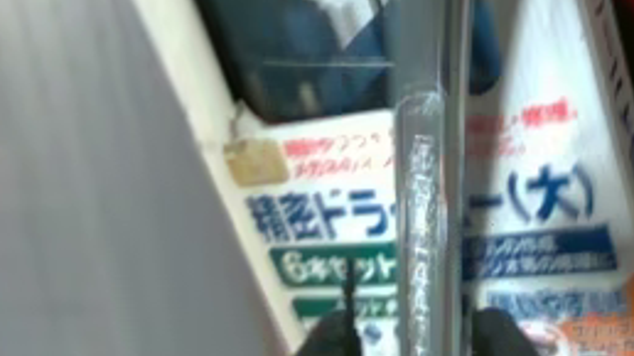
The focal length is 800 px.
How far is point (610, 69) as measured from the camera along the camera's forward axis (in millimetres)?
113

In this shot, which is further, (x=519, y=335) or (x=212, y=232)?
(x=212, y=232)

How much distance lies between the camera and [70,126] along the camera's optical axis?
0.198m

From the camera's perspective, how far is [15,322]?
22.7 cm

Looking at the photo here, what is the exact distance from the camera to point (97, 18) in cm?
18.4

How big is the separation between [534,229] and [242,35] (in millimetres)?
57

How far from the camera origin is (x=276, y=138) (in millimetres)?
140

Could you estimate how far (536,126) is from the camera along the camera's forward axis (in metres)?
0.115

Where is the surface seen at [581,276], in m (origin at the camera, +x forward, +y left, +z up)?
(0.124, -0.042, -0.015)

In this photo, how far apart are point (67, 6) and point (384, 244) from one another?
9.6 centimetres

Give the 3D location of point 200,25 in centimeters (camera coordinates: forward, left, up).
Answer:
(13.6, 1.9, 2.6)

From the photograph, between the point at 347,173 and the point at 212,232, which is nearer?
the point at 347,173

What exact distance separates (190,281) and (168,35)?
0.085 meters

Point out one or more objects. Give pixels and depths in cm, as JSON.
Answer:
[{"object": "blue-and-white card pack", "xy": [298, 209], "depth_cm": 14.5}, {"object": "silver metal wrench", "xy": [426, 87], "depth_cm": 10.9}]

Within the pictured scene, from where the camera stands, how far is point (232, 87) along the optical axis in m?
0.139

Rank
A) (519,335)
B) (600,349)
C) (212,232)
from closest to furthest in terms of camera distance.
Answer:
1. (519,335)
2. (600,349)
3. (212,232)

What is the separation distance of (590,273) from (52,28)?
0.132 m

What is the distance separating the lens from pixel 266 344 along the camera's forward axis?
209 mm
